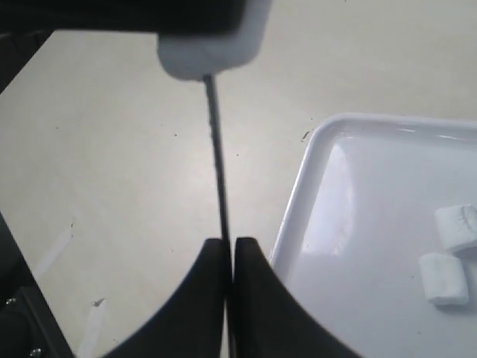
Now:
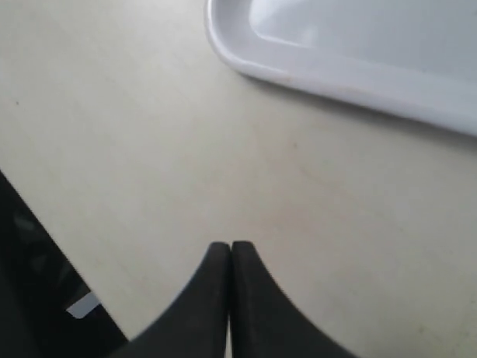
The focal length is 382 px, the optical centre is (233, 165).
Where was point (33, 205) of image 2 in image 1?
out of view
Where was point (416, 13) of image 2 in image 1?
[378, 293]
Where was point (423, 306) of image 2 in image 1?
out of view
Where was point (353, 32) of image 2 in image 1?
[341, 298]
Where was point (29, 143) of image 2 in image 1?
[107, 346]
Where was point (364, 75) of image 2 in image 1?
[349, 330]
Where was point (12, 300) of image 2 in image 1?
out of view
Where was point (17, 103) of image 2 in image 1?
[101, 312]
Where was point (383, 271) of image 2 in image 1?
out of view
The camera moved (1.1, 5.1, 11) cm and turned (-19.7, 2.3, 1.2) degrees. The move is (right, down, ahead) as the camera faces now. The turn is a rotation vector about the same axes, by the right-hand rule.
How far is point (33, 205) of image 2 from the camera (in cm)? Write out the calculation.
Match in image 1: out of view, so can't triangulate
Depth ≈ 24.1 cm
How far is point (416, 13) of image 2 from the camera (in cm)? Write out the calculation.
Match in image 1: (378, 293)
Lens distortion: small
Corrected for the turn = (378, 293) rotated by (19.7, -2.3, -1.2) degrees = (355, 154)
Parallax in y = 154 − 13 = 141 px
Pixels from centre = 154 − 165 = -11 px
Depth = (focal length × move down − pixels from centre × move ahead) ÷ parallax = (382 × 5.1 − (-11) × 11) ÷ 141 = (1948.2 − (-121)) ÷ 141 = 2069.2 ÷ 141 = 14.7 cm
